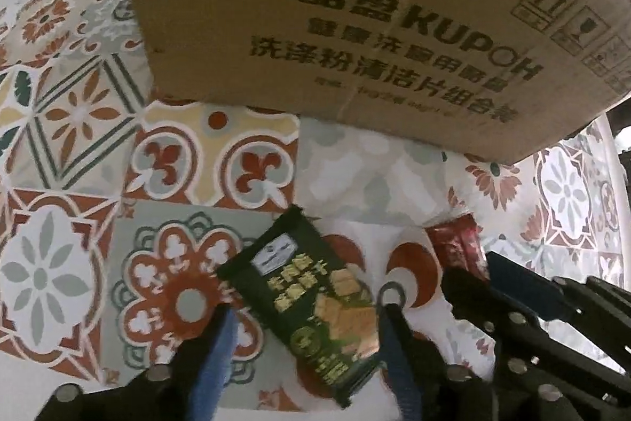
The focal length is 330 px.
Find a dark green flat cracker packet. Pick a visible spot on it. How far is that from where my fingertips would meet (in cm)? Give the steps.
Where the fingertips would meet: pixel (306, 313), depth ≈ 13.1 cm
Dark green flat cracker packet: pixel (312, 309), depth ≈ 14.5 cm
Ahead = object depth - fingertip depth = 14.5 - 13.1 = 1.4 cm
Right of the fingertips ≈ 0.2 cm
Down from the fingertips ≈ 0.2 cm
Distance = sqrt(ahead^2 + right^2 + down^2) = sqrt(1.4^2 + 0.2^2 + 0.2^2) = 1.4 cm
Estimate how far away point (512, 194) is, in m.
0.20
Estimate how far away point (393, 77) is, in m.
0.13
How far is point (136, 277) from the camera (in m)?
0.14
